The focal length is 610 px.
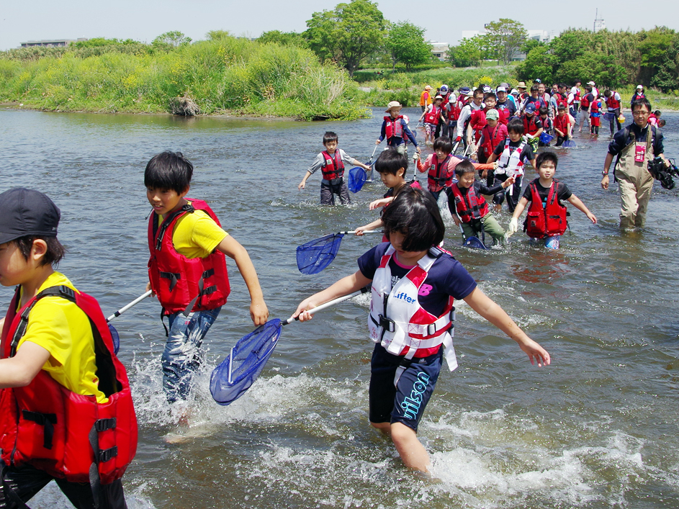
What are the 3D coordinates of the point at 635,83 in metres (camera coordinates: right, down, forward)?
(29.68, -17.19, 59.49)

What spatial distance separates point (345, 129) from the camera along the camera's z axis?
29.1 m

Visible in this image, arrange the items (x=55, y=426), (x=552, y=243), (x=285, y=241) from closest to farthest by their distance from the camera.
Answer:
(x=55, y=426) → (x=552, y=243) → (x=285, y=241)

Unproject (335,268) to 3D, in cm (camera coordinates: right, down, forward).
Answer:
(-5, 18, 825)

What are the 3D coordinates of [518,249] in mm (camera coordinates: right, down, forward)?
(2537, -72, 8547)

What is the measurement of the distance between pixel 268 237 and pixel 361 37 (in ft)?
244

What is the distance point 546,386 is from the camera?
4844mm

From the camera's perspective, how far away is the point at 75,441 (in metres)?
2.44

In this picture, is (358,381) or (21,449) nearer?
(21,449)

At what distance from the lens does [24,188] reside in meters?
2.39

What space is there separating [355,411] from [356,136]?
72.3 feet

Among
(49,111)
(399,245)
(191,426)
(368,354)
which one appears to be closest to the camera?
(399,245)

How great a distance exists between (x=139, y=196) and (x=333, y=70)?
27.1m

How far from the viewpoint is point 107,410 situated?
8.24ft

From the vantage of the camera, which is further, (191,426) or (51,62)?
(51,62)

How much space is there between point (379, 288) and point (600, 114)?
2481cm

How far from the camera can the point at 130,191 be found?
14.1m

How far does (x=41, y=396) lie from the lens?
7.96 feet

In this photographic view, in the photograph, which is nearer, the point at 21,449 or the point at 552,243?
the point at 21,449

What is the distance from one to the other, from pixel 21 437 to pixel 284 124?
101 feet

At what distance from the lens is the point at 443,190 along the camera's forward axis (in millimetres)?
8392

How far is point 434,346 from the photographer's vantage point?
3.28 m

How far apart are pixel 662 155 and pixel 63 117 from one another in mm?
38186
